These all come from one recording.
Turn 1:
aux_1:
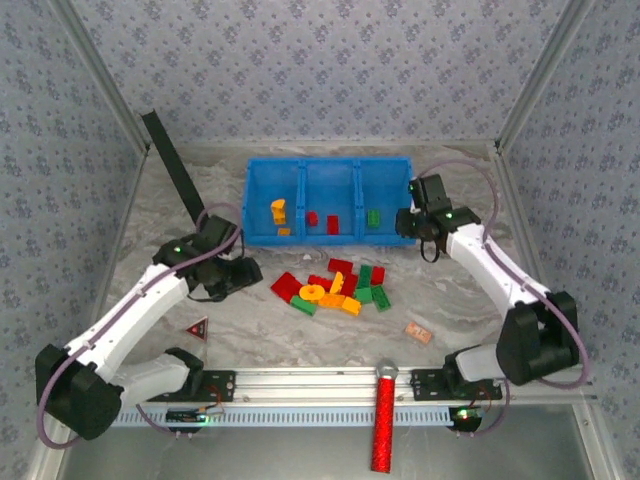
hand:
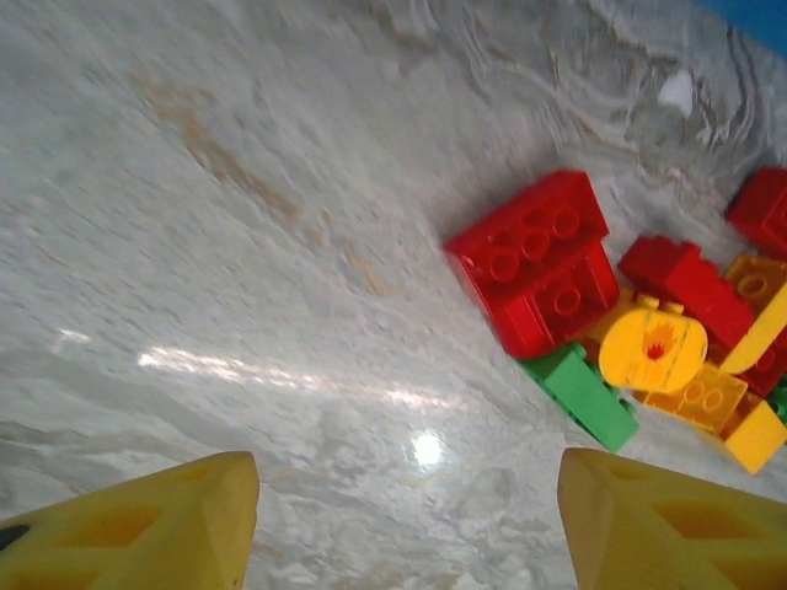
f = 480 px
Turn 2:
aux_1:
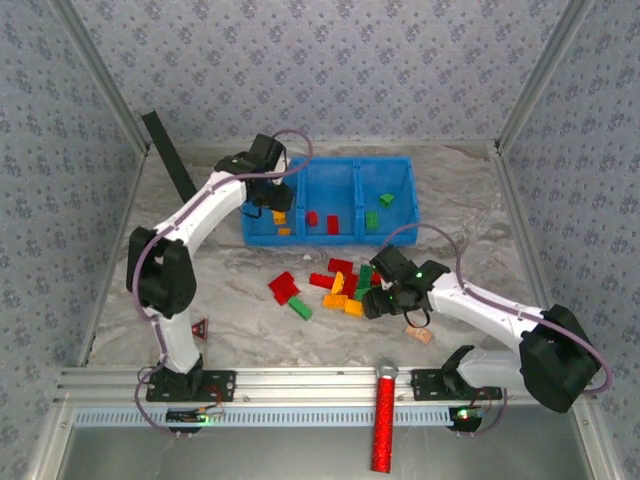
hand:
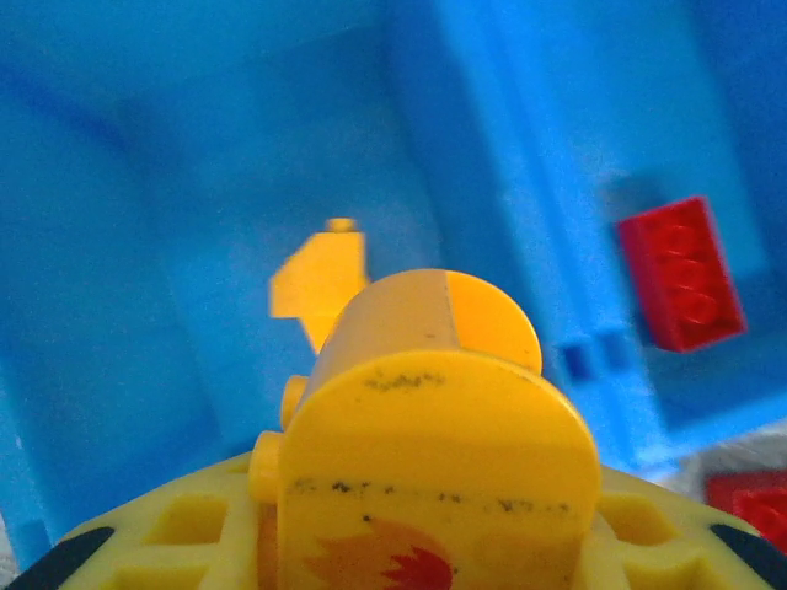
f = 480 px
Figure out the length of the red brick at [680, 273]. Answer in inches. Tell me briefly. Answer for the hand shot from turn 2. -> About 2.5 in, I think.
